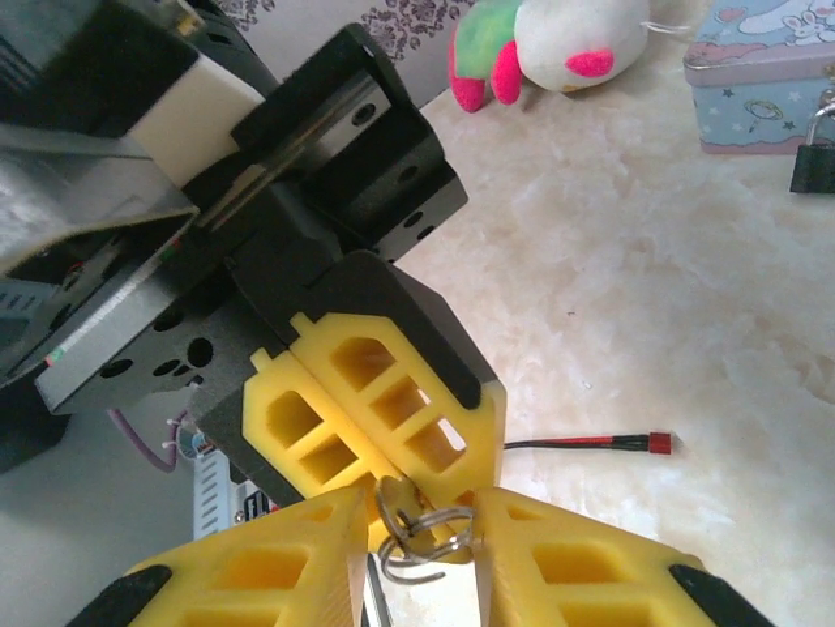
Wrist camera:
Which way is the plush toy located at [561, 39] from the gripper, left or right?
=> right
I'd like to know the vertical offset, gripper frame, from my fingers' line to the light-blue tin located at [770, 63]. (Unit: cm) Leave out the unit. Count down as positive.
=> -7.8
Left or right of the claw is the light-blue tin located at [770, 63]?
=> right
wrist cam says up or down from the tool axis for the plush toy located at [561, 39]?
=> up
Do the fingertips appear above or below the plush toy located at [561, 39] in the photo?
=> below
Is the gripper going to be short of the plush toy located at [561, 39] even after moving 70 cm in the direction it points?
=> no
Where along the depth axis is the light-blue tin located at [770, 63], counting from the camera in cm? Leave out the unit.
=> 29.3
